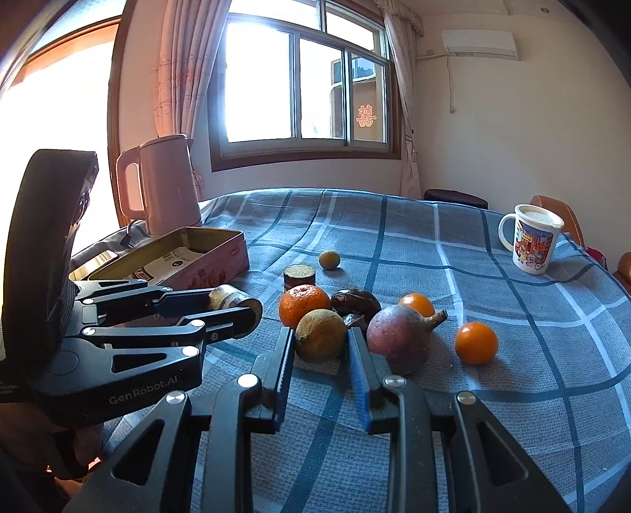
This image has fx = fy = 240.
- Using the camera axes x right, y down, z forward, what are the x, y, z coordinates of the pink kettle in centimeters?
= (-32.4, -14.1, 44.3)
